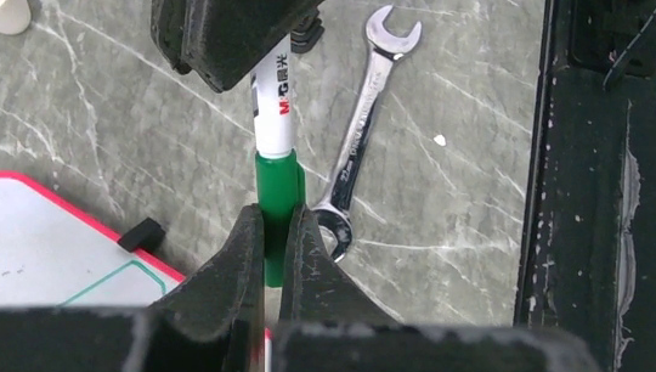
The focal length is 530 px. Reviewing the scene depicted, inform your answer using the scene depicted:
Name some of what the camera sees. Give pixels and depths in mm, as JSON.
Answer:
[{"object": "green cap", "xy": [277, 182], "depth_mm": 135}, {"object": "marker", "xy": [276, 101], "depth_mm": 126}]

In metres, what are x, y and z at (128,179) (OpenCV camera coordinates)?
(-0.157, -0.005, 0.406)

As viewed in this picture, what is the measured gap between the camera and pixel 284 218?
0.438 feet

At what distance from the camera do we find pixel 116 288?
0.341 metres

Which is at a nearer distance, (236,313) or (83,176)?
(236,313)

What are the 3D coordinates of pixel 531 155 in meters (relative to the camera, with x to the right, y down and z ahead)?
(0.163, -0.025, 0.427)

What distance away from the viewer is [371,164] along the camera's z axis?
16.37 inches

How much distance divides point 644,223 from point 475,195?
12.8 cm

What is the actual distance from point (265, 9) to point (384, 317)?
6.4 centimetres

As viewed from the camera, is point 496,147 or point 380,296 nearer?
point 380,296

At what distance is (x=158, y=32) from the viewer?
4.27 inches

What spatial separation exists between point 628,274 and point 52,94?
1.548 ft

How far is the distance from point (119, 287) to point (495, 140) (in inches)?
11.86

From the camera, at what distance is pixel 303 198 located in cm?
14.3

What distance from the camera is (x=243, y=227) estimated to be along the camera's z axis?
0.120 meters

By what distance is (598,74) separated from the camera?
1.437ft

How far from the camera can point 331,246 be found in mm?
397
